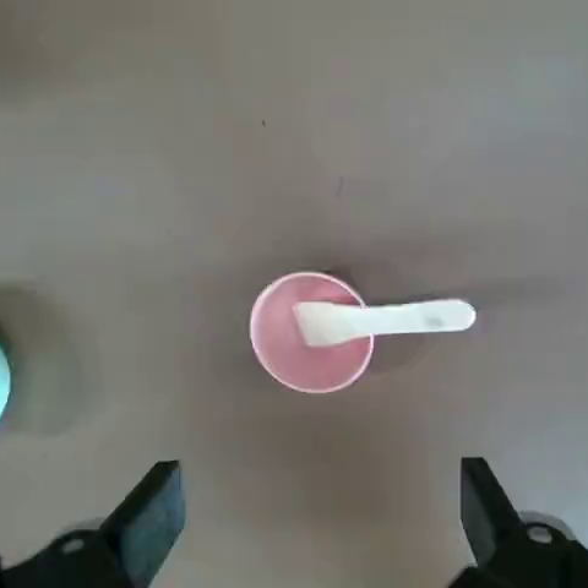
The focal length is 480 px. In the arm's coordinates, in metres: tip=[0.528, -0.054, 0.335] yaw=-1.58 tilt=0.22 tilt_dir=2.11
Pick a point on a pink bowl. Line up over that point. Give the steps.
Pink bowl: at (316, 370)
Where the gripper would land: (408, 273)
Gap right in the image ≈ -0.087 m
Gap up in the image ≈ -0.095 m
Image right, in the arm's axes = (cos(yaw), sin(yaw)) = (cos(-1.58), sin(-1.58)) = (-0.009, -1.000)
Image up, in the arm's axes = (-sin(yaw), cos(yaw)) = (1.000, -0.009)
Move = gap right · image right + gap up · image up = -0.087 · (-0.009, -1.000) + (-0.095) · (1.000, -0.009) = (-0.094, 0.088) m
Target = tip + move = (0.528, -0.054) + (-0.094, 0.088) = (0.434, 0.034) m
Length of the move = √((-0.094)² + 0.088²) = 0.129 m
Already lined up (within 0.02 m)? 0.129 ≥ 0.02, so no
